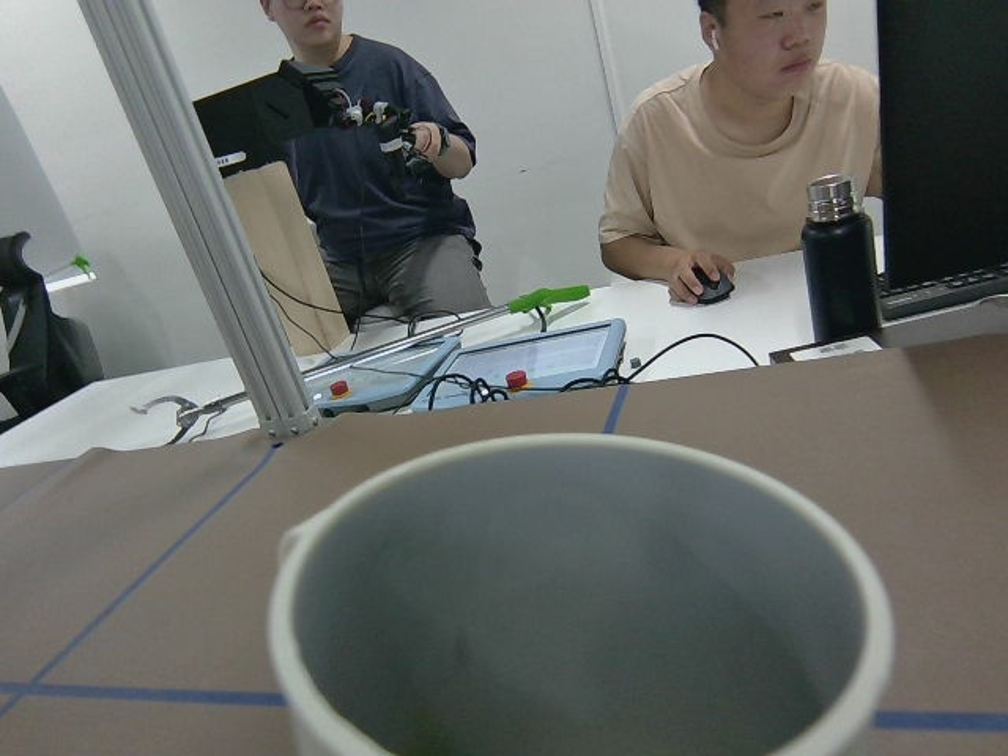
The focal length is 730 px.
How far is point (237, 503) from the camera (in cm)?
73.7
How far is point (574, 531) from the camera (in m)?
0.134
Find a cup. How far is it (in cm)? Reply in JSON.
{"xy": [578, 594], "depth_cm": 13.8}
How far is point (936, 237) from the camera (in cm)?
66.6
